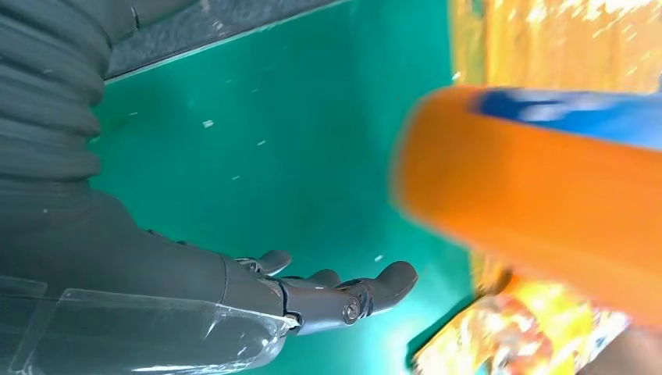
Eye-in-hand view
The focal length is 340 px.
**Question:** Need depth of the spot at (268, 209) from the camera. Answer in a sentence.
**Answer:** Its depth is about 22.0 centimetres.

**Question:** Given the spot at (271, 23) and the spot at (307, 244), return the one farther from the camera. Answer in a sentence.
**Answer:** The spot at (307, 244) sits farther back.

**Question:** From the camera, how far is the spot at (241, 177)? Answer in a sentence.
**Answer:** It's 20.4 centimetres away.

**Question:** What depth would a depth sensor at the camera report for the spot at (282, 134)? Answer in a sentence.
**Answer:** Its depth is about 20.7 centimetres.

**Question:** distance camera the spot at (326, 144)
Answer in a sentence.
**Answer:** That's 22.4 centimetres.

